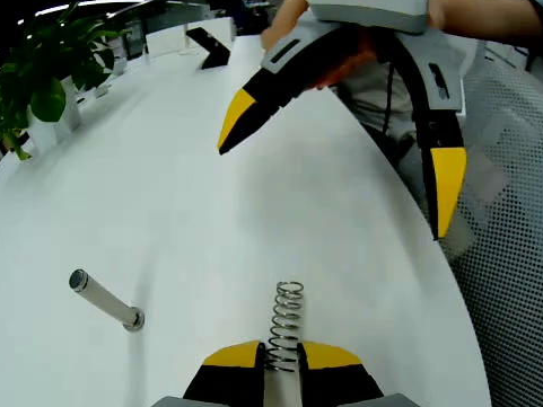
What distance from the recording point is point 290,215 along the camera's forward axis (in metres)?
0.18

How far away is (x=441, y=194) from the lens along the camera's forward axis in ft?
0.33

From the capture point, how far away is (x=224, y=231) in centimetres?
17.5

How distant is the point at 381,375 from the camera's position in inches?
3.85

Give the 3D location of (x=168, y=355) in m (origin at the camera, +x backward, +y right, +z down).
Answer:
(-0.110, -0.062, 0.088)

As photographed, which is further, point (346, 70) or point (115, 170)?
point (115, 170)

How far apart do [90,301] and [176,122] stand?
28.6 cm

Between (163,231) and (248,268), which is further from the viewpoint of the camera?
(163,231)

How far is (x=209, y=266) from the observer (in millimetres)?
154

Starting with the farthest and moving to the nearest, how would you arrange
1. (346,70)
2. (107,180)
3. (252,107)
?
(107,180)
(346,70)
(252,107)

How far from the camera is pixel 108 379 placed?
9.4 cm

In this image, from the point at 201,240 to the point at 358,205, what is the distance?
127mm

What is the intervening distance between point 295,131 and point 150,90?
41.5 cm

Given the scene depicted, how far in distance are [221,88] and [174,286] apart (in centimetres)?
38.5

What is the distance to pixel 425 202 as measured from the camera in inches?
7.65

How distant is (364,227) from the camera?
173 millimetres

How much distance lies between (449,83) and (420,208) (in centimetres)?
13.1

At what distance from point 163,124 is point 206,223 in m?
0.22

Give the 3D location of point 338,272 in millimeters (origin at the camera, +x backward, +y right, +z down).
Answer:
(-148, 44, 45)

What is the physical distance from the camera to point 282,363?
0.11m

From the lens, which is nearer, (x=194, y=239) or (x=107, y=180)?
(x=194, y=239)

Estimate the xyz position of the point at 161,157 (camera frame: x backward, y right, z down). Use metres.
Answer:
(-0.252, -0.125, -0.056)

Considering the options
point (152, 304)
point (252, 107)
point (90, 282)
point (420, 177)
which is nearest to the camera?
point (90, 282)
